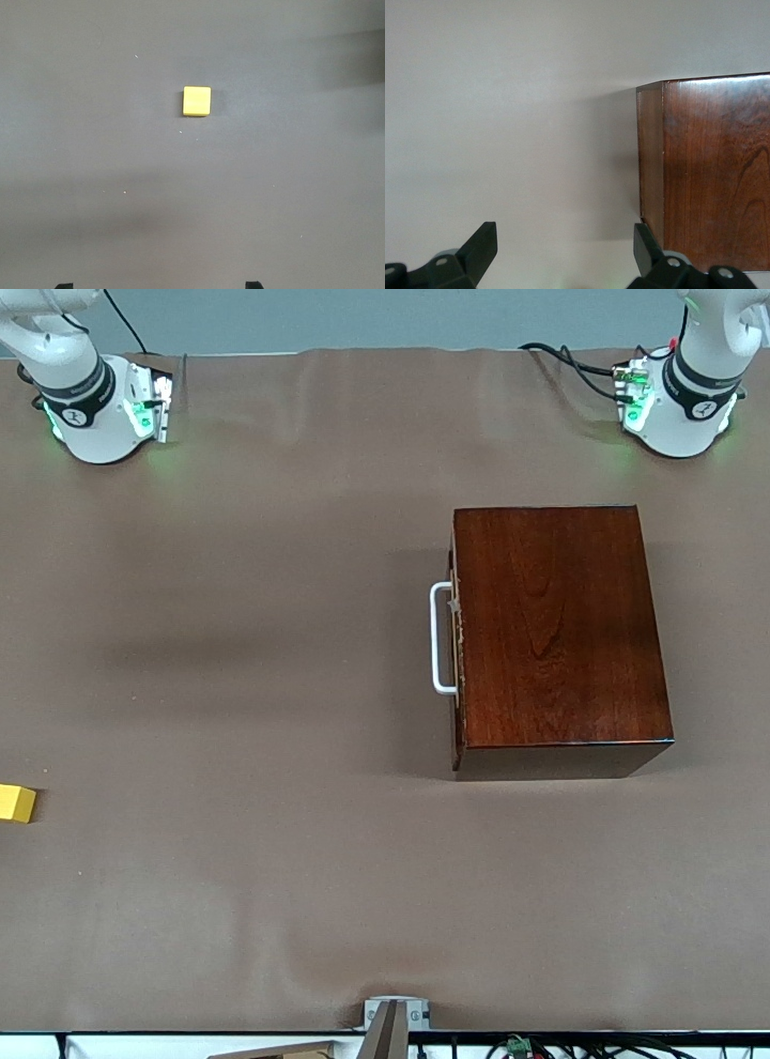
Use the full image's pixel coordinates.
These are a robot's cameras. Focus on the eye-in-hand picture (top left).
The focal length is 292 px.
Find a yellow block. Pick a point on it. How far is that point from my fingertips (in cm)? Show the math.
Where the fingertips would meet: at (160, 287), depth: about 16.4 cm
Yellow block: at (198, 101), depth: about 54.2 cm
Ahead = object depth - fingertip depth = 54.2 - 16.4 = 37.8 cm
Right of the fingertips: about 4.6 cm
Down from the fingertips: about -20.8 cm
Straight-line distance = sqrt(ahead^2 + right^2 + down^2) = sqrt(37.8^2 + 4.6^2 + (-20.8)^2) = 43.4 cm
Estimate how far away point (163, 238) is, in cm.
63.7
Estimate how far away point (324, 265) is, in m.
0.640
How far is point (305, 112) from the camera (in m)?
0.588
